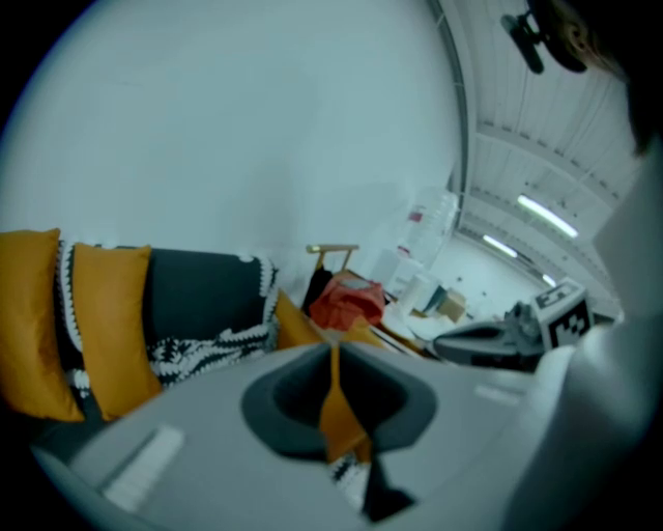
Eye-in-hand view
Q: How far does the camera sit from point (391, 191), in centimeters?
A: 85.7
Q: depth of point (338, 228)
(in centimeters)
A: 70.3
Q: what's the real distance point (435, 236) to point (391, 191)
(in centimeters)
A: 37.7
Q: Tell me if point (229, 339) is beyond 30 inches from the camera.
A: no
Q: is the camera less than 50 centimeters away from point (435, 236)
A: no
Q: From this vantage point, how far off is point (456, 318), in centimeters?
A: 318.5
